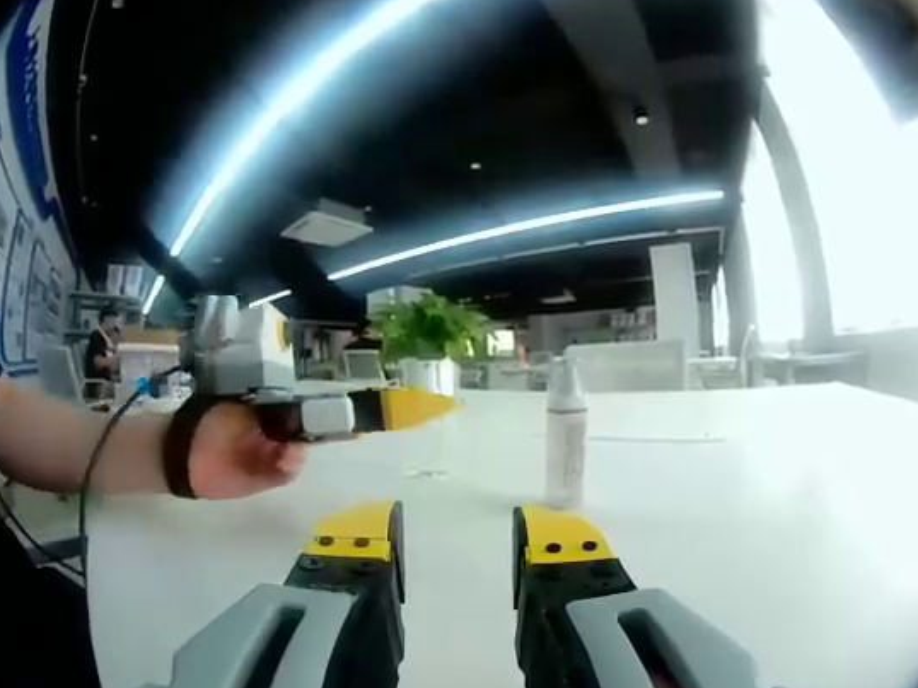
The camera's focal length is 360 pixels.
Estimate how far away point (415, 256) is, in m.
4.994
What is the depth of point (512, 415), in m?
0.775
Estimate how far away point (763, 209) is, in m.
2.549
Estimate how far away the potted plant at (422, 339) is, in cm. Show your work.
True size ≈ 28.5 cm
Endpoints: (373, 314), (460, 358)
Size in the image = sqrt((460 - 373)^2 + (358 - 314)^2) = 97 px
Depth = focal length * true size / size in the image = 360 * 28.5 / 97 = 105.8 cm
